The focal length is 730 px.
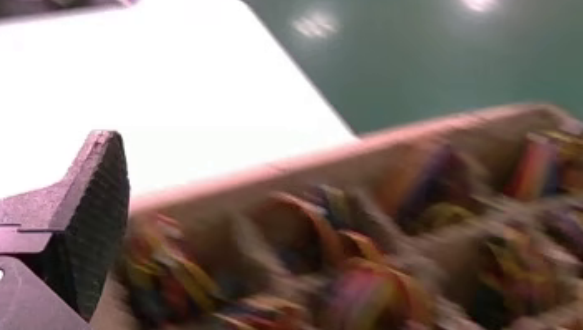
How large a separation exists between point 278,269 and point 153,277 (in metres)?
0.072

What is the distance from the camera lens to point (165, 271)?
41.9 centimetres

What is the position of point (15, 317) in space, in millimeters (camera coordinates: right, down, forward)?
(-35, 19, 94)

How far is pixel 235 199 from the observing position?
0.466 meters

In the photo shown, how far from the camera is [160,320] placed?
419 millimetres

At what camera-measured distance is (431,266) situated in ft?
1.521

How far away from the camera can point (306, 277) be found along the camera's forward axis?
44.6cm

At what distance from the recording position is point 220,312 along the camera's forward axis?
41.7cm

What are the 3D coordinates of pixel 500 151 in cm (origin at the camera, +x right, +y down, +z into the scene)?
(16.3, -1.1, 56.2)

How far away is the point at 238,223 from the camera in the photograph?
0.457 meters

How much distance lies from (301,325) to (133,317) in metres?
0.096

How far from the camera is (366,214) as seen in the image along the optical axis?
49.7 centimetres

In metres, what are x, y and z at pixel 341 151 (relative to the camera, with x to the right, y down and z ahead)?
(0.035, -0.010, 0.509)

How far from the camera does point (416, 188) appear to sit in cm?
50.6

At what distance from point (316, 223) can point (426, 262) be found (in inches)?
2.97
